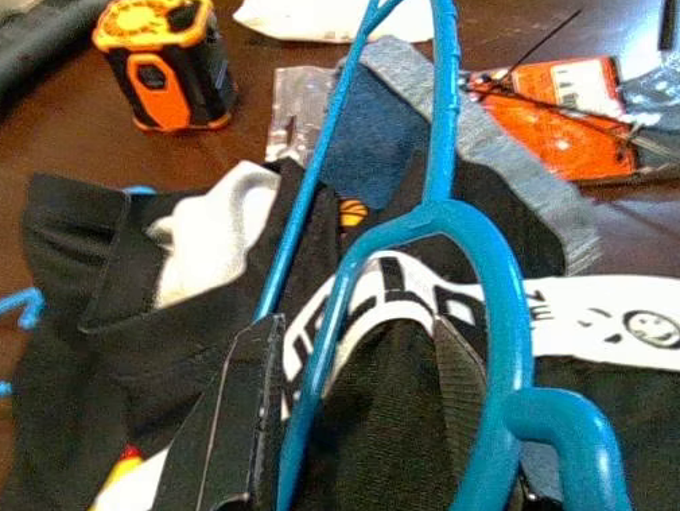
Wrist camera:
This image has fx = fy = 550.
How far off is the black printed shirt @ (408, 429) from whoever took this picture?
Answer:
around 11.3 cm
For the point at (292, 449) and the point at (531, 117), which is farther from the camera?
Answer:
the point at (531, 117)
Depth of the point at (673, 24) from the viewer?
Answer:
around 40.2 cm
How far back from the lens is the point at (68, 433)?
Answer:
around 20.0 cm
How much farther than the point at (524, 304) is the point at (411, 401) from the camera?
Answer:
around 3.1 cm
